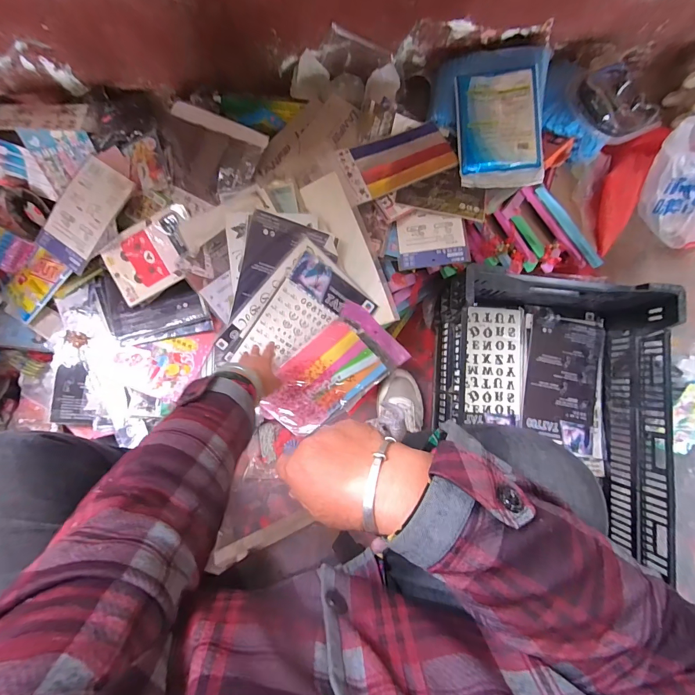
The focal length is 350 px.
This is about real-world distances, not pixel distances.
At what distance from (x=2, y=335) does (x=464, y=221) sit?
0.92 meters

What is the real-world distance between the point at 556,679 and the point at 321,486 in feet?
0.56

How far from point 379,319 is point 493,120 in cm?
42.7

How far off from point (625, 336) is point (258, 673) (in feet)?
2.82

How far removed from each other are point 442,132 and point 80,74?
662mm

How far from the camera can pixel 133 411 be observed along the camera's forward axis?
0.63 meters

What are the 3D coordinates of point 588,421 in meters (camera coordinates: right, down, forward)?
(0.517, 0.158, 0.756)

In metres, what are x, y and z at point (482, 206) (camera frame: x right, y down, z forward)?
(0.246, -0.258, 0.645)

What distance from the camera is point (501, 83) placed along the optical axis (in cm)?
66.8

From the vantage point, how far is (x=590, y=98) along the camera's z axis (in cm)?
68.7

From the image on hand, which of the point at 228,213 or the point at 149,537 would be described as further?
the point at 228,213

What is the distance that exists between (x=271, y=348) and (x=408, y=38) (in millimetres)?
645

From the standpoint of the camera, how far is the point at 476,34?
691 mm

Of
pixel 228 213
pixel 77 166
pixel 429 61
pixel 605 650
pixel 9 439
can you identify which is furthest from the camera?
pixel 429 61

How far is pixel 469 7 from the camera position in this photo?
0.65m

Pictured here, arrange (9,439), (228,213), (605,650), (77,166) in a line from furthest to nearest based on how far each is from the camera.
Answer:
1. (77,166)
2. (228,213)
3. (9,439)
4. (605,650)

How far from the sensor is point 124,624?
0.596ft

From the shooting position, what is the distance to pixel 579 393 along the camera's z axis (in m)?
0.76

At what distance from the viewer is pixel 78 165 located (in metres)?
0.66

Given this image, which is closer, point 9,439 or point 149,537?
point 149,537

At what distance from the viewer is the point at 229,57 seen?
64.9 cm

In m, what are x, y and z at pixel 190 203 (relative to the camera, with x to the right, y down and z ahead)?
(-0.290, -0.265, 0.649)

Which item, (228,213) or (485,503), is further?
(228,213)
